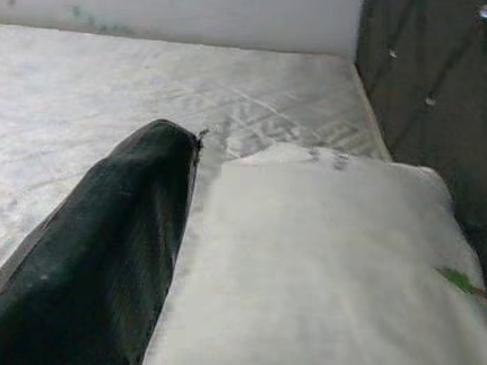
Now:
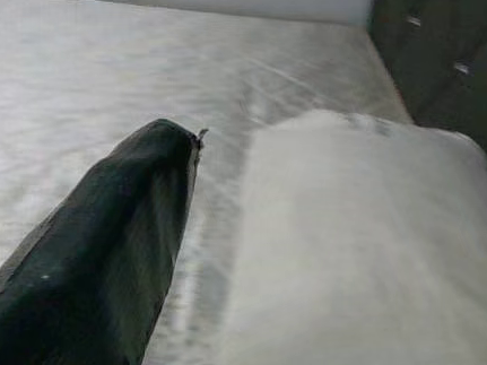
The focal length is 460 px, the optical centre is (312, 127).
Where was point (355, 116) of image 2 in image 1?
[318, 150]
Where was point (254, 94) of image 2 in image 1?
[233, 126]
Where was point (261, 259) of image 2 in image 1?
[196, 297]
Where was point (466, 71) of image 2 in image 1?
[433, 105]
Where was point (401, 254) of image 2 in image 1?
[330, 295]
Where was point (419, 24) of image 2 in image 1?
[395, 56]
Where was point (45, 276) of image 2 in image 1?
on the gripper
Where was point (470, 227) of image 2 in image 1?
[407, 267]
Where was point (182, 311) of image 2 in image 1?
hidden
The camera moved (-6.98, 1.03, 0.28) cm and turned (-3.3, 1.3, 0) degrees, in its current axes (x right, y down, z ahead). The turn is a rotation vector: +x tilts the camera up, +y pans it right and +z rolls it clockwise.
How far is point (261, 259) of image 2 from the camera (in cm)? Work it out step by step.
In image 1: (196, 297)
Lens distortion: small
With the camera's turn undone = (196, 297) rotated by (3.3, -1.3, 0) degrees = (187, 268)
Shift in x = 187 - 261 = -74 px
Pixels from centre = 187 - 312 = -125 px
Depth = (focal length · move right - pixels from centre · move ahead) / shift = (460 · (-6.98) - (-125) · 0.28) / (-74) = (-3210.8 - (-35)) / (-74) = -3175.8 / (-74) = 42.9 cm
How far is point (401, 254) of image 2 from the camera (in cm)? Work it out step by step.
In image 1: (330, 295)
Lens distortion: small
With the camera's turn undone = (330, 295) rotated by (3.3, -1.3, 0) degrees = (319, 265)
Shift in x = 319 - 401 = -82 px
Pixels from centre = 319 - 312 = 7 px
Depth = (focal length · move right - pixels from centre · move ahead) / shift = (460 · (-6.98) - 7 · 0.28) / (-82) = (-3210.8 - 1.96) / (-82) = -3212.76 / (-82) = 39.2 cm
